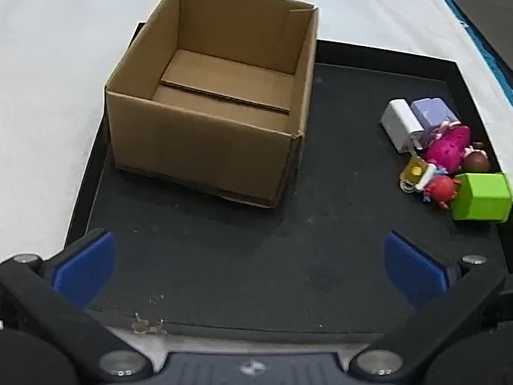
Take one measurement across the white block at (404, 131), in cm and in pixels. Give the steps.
True size ≈ 5.8 cm
Endpoints: (388, 103), (415, 149)
Size in the image = √((415 - 388)² + (149 - 103)²) = 53 px
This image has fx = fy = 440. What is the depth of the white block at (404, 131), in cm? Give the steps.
Depth = focal length × true size / size in the image = 440 × 5.8 / 53 = 48.2 cm
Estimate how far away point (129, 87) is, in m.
0.373
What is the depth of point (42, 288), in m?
0.078
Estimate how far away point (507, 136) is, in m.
0.485
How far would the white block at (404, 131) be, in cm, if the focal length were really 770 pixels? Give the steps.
Depth = focal length × true size / size in the image = 770 × 5.8 / 53 = 84.3 cm
